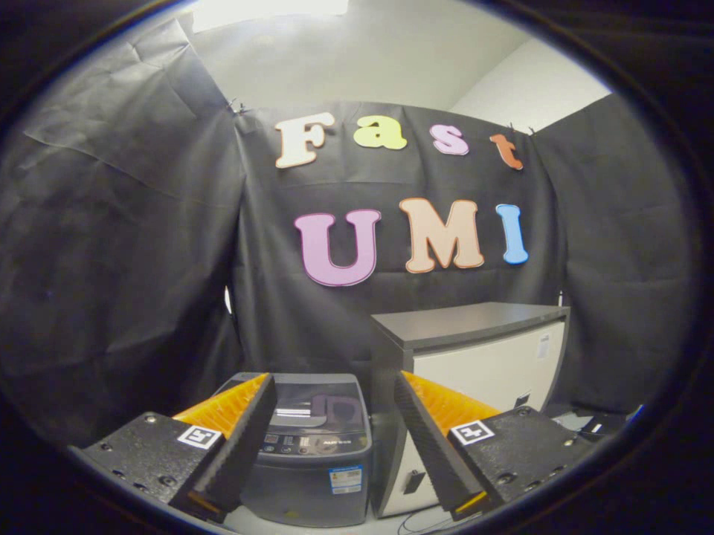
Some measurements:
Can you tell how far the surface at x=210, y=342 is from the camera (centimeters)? 59.3 cm
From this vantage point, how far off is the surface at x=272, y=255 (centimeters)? 69.3 cm
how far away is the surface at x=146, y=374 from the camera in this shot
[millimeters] 325 mm
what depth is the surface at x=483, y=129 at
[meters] 0.852 m
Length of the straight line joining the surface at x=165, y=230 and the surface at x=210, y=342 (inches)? 15.3 in
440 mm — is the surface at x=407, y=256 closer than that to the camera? no
